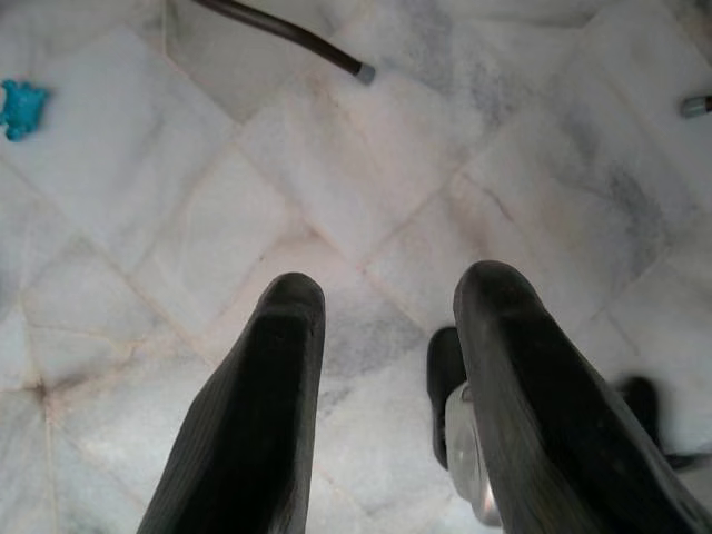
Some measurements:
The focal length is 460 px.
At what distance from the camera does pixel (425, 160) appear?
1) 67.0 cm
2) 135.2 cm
1
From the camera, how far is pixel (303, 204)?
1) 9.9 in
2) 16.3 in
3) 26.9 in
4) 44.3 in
3
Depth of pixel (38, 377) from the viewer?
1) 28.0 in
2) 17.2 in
1
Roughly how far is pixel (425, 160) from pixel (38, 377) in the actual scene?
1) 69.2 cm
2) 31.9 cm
1
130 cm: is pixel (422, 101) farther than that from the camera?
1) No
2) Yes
1
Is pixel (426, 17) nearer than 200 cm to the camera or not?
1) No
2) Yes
2
